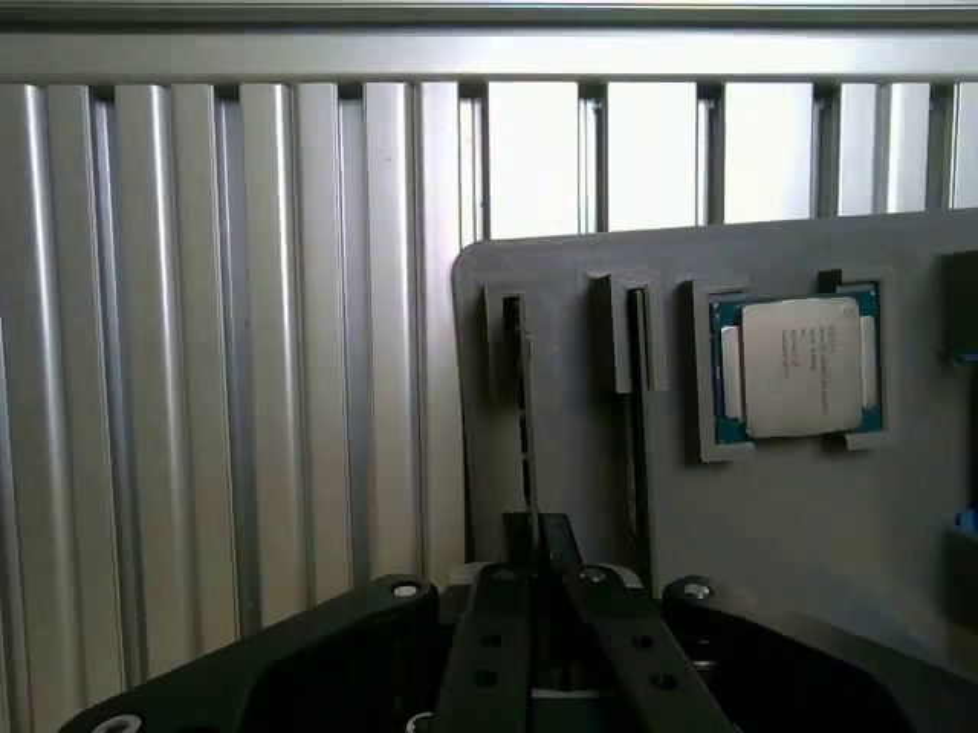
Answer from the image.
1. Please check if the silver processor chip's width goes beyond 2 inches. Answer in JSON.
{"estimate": false}
